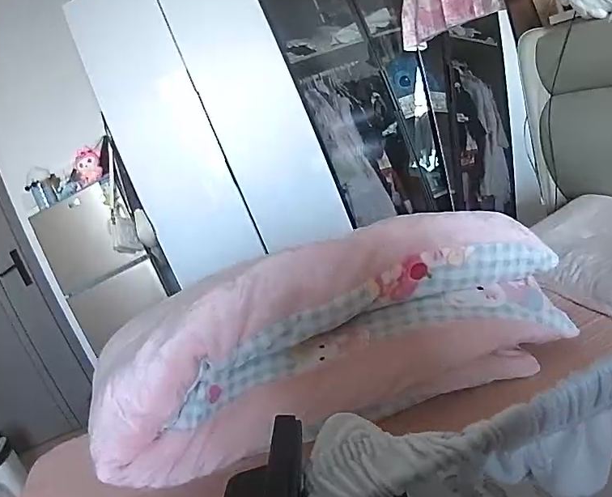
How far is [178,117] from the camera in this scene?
195.2 centimetres

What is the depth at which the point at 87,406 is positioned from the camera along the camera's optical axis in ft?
8.13

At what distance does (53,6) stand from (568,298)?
262.9cm

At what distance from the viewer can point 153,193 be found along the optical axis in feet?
6.51

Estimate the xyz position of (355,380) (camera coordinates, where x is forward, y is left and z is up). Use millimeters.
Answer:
(823, -84, -223)

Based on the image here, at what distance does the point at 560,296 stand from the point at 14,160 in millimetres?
2479

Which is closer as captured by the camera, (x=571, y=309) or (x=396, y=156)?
(x=571, y=309)

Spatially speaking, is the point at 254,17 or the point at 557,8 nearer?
the point at 557,8

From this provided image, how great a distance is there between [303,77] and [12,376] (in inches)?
86.36

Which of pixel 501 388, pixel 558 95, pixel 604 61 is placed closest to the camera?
pixel 501 388

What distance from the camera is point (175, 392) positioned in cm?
82.3

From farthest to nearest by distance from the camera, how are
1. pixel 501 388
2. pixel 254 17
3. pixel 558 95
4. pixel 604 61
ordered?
pixel 254 17 → pixel 558 95 → pixel 604 61 → pixel 501 388

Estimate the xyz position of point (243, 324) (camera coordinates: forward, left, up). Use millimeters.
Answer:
(849, 108, -131)

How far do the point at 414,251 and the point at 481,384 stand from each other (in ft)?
0.91

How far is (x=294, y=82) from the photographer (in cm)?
208.0

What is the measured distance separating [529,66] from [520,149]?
3.003 feet

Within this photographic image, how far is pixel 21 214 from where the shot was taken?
2.26m

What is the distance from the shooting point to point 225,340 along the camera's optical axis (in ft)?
2.75

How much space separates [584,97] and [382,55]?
3.435 feet

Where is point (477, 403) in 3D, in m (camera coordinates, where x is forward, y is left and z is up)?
(0.824, -0.305, -0.271)

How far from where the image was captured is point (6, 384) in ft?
7.84

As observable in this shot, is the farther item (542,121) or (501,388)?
(542,121)

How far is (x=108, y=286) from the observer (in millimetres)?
2055
